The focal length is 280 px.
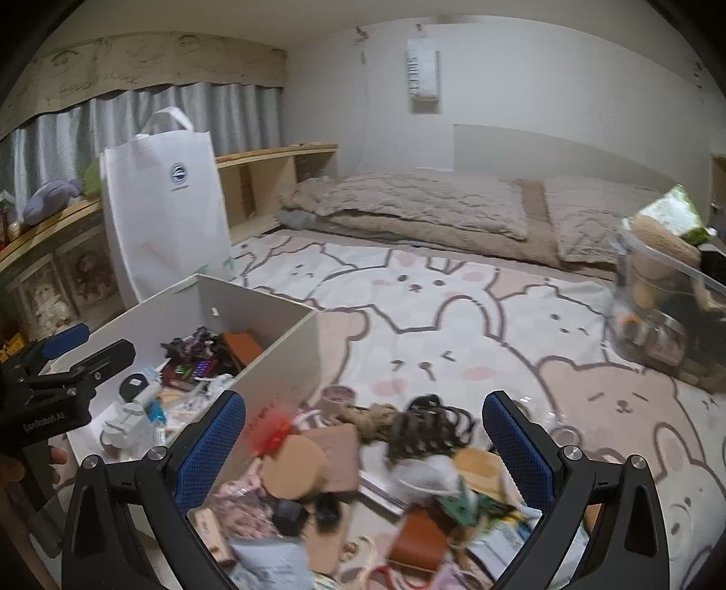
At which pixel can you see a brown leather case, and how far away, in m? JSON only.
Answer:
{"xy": [418, 536], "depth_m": 0.172}

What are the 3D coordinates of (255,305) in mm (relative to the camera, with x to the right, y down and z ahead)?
(-155, -9, 375)

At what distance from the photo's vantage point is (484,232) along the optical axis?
0.721 meters

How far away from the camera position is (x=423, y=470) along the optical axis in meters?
0.205

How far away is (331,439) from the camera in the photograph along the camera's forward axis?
254 millimetres

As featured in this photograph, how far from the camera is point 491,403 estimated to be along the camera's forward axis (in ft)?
0.322

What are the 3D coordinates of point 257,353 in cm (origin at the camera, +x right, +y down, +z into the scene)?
(-14.7, 5.7, 36.0)

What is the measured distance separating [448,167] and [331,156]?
56.6 centimetres

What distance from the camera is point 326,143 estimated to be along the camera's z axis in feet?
3.734

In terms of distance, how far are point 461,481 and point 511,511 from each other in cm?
6.0

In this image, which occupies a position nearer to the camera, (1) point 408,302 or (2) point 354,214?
(1) point 408,302

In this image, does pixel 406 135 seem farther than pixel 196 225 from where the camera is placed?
Yes

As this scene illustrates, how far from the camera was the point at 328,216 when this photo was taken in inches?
34.15

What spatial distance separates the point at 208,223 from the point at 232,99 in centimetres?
86.2

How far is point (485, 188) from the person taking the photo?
81.8 cm

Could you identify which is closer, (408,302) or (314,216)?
(408,302)

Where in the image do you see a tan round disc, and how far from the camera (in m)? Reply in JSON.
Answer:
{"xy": [291, 468], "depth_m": 0.220}

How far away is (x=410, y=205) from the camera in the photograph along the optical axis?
0.796 metres

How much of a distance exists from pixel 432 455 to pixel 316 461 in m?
0.105
